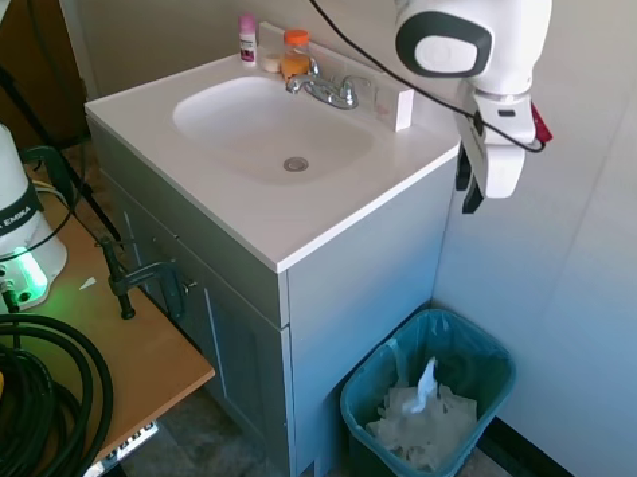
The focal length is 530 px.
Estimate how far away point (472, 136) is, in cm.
70.7
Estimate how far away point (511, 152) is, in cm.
62.9
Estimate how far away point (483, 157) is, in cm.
66.5
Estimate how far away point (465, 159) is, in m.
0.779
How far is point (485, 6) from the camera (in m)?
0.573
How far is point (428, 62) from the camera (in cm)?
60.0
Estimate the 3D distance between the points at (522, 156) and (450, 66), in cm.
14.1
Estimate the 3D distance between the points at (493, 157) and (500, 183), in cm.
3.9
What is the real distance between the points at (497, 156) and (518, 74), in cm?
9.9
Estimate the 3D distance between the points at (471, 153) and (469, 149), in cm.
0.8
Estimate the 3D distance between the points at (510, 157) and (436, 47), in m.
0.161
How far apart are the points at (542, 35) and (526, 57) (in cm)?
2.9
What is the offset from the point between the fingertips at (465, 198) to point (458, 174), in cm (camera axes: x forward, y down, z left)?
-0.3, -3.7, 1.1
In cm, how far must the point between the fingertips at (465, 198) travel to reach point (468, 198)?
4.9
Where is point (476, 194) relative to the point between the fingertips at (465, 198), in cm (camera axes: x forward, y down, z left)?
-5.5, -0.9, -0.3
